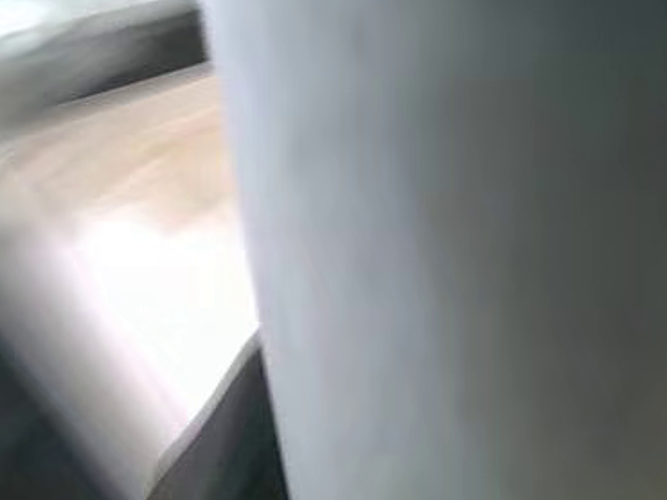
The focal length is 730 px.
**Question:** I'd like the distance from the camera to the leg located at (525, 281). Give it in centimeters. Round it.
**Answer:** 5

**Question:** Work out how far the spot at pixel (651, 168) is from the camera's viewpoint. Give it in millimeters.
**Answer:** 43

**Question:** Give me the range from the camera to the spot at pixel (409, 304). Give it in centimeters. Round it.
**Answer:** 5

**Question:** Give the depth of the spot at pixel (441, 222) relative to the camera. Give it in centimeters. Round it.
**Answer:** 5

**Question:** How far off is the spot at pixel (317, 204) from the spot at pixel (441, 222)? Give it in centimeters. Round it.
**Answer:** 1

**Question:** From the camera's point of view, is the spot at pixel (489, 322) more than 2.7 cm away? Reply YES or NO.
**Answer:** YES

